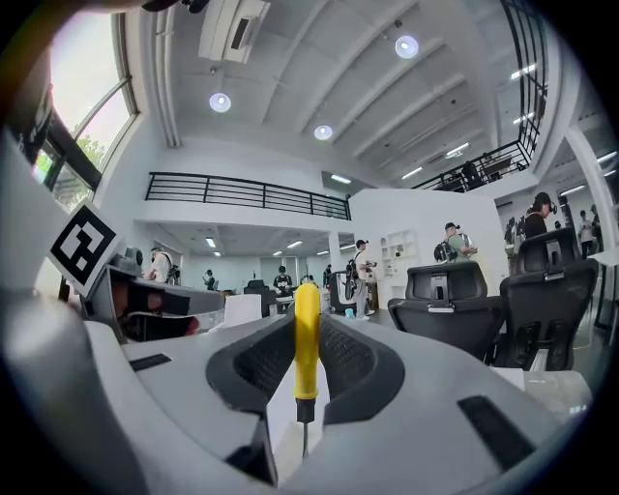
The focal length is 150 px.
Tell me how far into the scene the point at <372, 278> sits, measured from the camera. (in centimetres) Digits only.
359
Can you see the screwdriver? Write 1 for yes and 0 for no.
1
